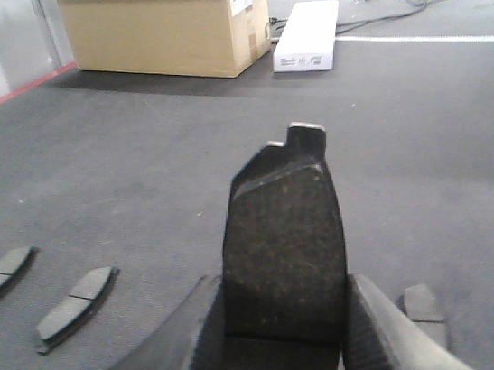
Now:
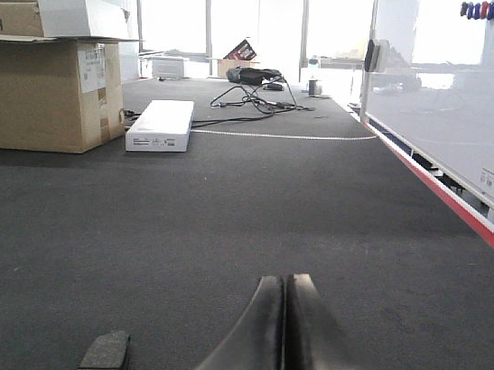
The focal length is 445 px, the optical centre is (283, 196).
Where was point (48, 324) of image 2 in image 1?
hidden
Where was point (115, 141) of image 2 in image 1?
[263, 58]
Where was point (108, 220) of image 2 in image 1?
hidden
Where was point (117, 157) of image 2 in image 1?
[267, 80]
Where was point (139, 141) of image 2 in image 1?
[286, 61]
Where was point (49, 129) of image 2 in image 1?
[205, 55]
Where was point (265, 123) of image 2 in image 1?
[417, 20]
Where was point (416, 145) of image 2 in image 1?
out of view
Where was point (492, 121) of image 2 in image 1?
out of view
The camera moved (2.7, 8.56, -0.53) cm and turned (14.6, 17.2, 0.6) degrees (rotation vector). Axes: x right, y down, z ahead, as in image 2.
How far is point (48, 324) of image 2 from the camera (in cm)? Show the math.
Match in image 1: hidden, so can't triangulate
Depth by eye: about 43.1 cm
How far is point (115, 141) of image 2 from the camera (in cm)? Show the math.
Match in image 1: (263, 58)
Lens distortion: small
Without the rotation = (263, 58) rotated by (-14.6, -17.2, -0.6) degrees = (126, 173)
Shift in y = 173 - 141 = 32 px
Pixels from centre = 173 - 196 = -23 px
Depth = (focal length * move down - pixels from centre * move ahead) / shift = (445 * 8.56 - (-23) * (-0.53)) / 32 = (3809.2 - 12.19) / 32 = 3797.01 / 32 = 118.7 cm
